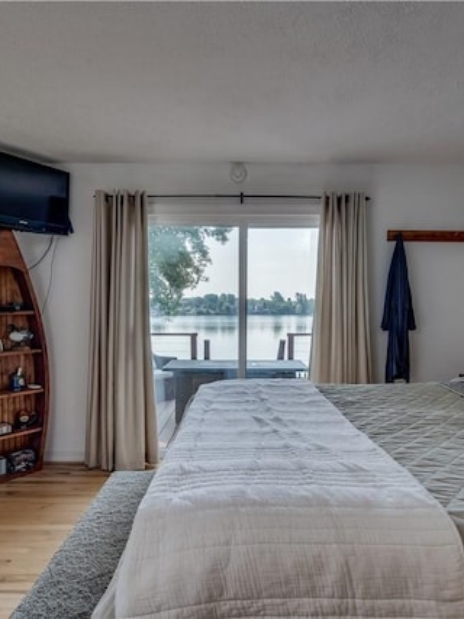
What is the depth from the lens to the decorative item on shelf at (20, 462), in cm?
326.3
